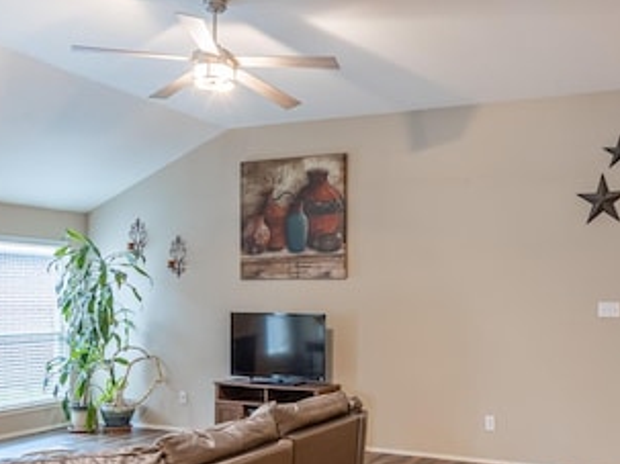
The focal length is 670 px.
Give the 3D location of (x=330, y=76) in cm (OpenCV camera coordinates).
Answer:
(18, -116, 524)

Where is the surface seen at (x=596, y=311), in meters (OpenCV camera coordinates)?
(2.28, 0.63, 5.04)

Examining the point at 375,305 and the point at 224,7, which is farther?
the point at 375,305

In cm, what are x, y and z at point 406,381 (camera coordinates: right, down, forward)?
(87, 134, 585)

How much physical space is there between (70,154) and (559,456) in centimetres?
514

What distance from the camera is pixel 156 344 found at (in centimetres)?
737

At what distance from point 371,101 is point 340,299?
1.81m

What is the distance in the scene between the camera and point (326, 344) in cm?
611

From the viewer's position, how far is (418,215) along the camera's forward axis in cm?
594

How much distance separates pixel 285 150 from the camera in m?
6.73

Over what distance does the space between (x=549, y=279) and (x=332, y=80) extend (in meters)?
2.34

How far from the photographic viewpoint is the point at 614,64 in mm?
4600

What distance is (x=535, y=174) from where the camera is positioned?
5.42 metres

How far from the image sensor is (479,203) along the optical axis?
5643mm

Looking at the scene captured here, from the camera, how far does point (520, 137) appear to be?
551 cm

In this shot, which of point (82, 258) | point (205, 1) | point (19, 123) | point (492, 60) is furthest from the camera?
point (82, 258)

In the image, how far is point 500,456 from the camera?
531 cm

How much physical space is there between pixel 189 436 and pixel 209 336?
4.64 m

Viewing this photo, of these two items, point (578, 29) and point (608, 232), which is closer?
point (578, 29)

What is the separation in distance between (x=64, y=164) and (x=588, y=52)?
15.8 ft

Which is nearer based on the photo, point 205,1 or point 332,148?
point 205,1

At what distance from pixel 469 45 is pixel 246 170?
303 cm

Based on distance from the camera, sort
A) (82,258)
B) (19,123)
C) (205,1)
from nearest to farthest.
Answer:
(205,1) < (19,123) < (82,258)
